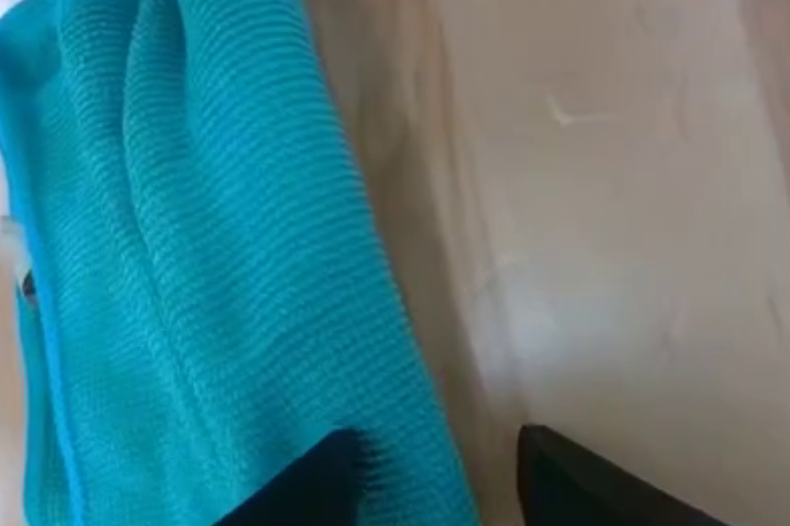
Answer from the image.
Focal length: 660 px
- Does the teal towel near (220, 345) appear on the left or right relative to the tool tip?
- Left
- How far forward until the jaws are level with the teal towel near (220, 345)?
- 0.016m
